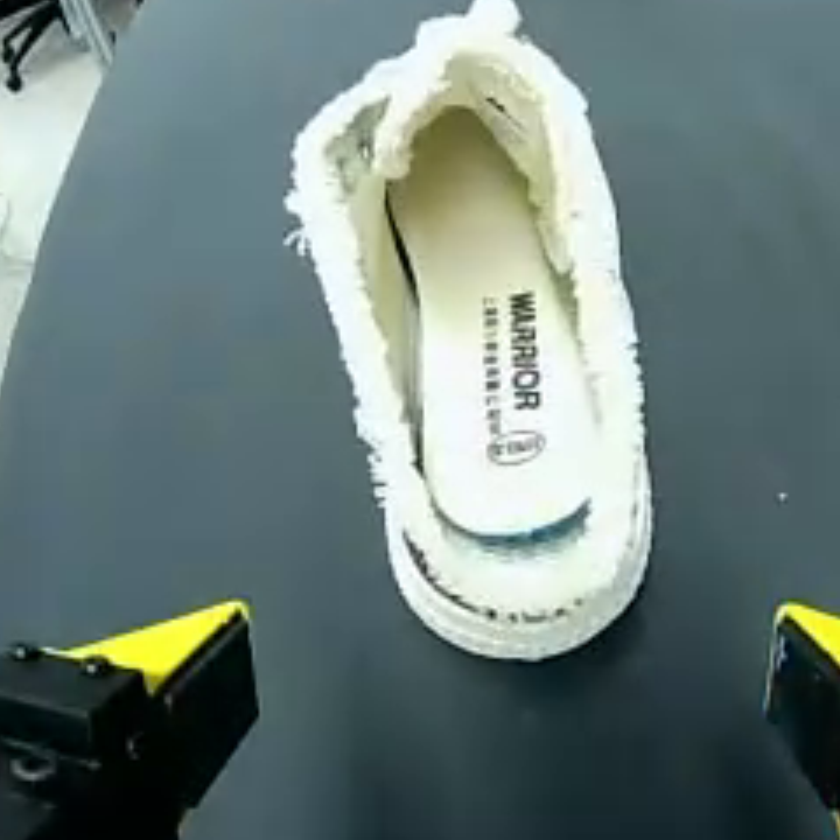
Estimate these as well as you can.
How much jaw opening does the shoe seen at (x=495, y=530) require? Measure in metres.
Around 0.077 m.
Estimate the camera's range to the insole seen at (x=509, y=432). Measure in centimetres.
Around 20.9 cm.
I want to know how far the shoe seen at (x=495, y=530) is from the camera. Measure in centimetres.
Around 19.2 cm.
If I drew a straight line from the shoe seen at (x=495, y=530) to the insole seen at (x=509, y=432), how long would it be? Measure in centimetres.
Around 3.0 cm.
